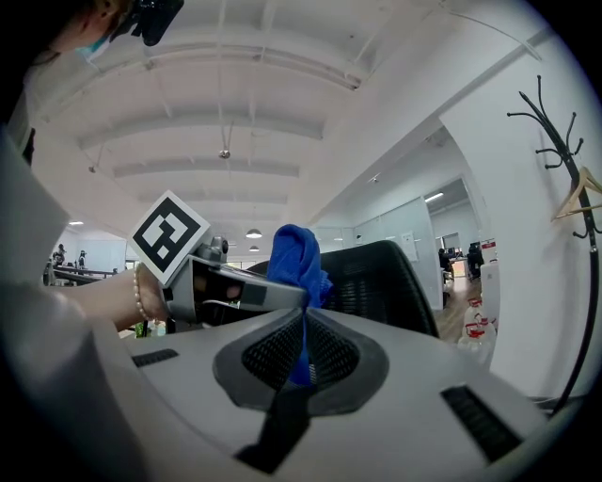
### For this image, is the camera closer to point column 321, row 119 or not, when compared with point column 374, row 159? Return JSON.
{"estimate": false}

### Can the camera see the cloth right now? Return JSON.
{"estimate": true}

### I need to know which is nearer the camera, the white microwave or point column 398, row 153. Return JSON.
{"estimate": null}

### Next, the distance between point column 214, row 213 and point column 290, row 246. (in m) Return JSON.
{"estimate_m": 5.60}

